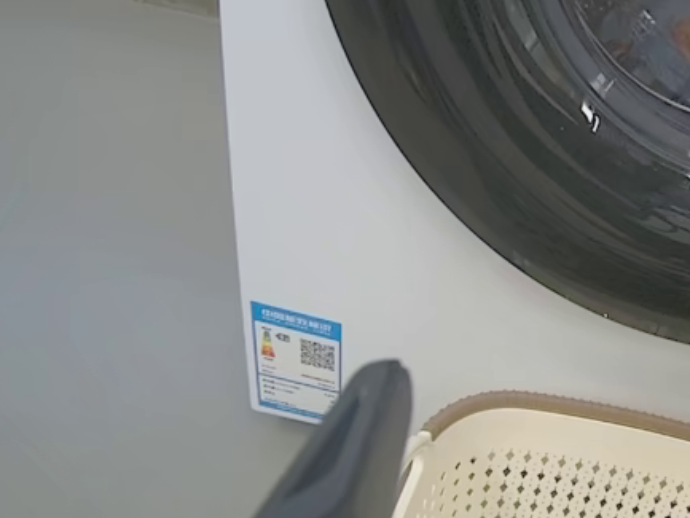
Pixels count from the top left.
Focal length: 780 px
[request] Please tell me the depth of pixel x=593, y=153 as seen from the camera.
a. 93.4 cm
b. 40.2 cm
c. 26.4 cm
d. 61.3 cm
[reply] b. 40.2 cm
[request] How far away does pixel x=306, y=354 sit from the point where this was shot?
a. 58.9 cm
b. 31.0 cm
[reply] a. 58.9 cm
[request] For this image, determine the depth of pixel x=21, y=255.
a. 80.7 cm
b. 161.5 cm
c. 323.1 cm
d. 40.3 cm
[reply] a. 80.7 cm
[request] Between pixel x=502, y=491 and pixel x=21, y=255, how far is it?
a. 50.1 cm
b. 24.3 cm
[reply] a. 50.1 cm
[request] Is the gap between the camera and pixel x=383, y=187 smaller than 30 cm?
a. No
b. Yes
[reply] a. No
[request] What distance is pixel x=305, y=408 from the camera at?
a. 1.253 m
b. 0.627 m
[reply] b. 0.627 m
